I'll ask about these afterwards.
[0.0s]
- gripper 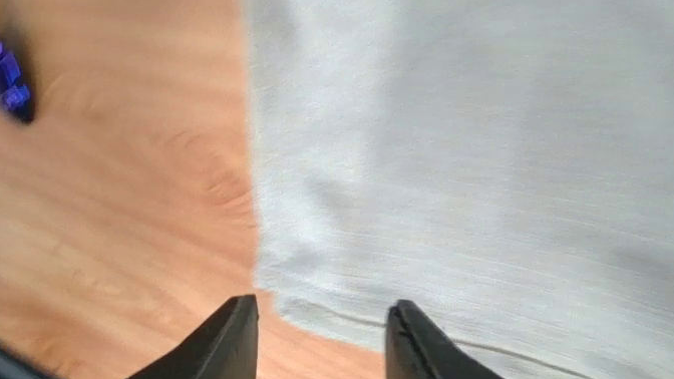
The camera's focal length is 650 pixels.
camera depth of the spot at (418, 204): 23.4 centimetres
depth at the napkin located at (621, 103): 19.3 centimetres
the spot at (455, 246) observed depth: 23.0 centimetres
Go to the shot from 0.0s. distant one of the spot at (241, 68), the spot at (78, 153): the spot at (78, 153)
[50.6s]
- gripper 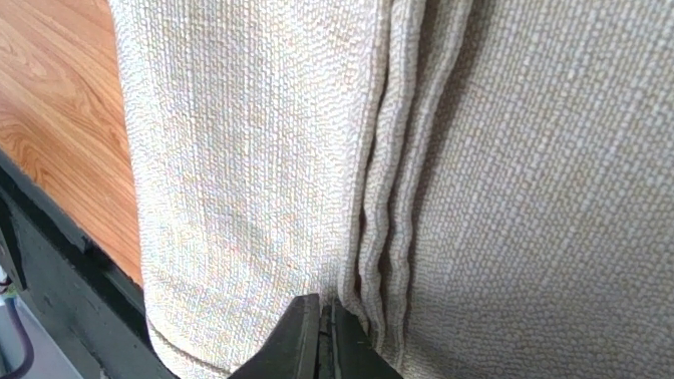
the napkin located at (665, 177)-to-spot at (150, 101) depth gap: 7.5 centimetres
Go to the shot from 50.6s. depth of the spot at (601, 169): 8.9 centimetres
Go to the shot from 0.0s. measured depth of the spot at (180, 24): 27.2 centimetres
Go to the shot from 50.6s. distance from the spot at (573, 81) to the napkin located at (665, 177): 1.7 centimetres
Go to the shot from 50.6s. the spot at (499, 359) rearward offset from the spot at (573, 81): 3.0 centimetres
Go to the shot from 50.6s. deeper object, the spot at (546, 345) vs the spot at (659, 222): the spot at (546, 345)
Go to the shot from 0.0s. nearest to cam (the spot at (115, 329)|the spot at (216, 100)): the spot at (216, 100)
